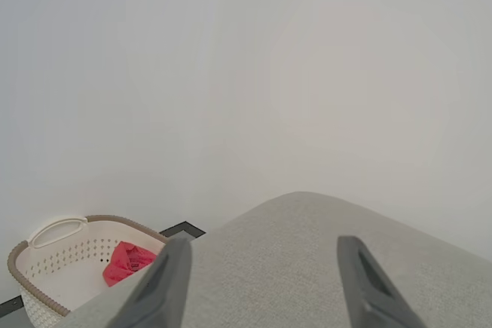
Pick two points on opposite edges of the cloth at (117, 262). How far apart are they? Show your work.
True size: about 8.3 cm
Edges: (102, 272), (143, 248)
Size in the image = sqrt((143 - 102)^2 + (272 - 248)^2) = 48 px
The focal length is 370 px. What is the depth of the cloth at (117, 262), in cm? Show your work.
Depth = focal length * true size / size in the image = 370 * 8.3 / 48 = 64.0 cm
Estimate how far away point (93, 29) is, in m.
0.581
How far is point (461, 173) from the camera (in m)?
0.633
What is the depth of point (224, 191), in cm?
92.2
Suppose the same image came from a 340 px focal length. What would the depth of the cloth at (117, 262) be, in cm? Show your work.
Depth = focal length * true size / size in the image = 340 * 8.3 / 48 = 58.8 cm
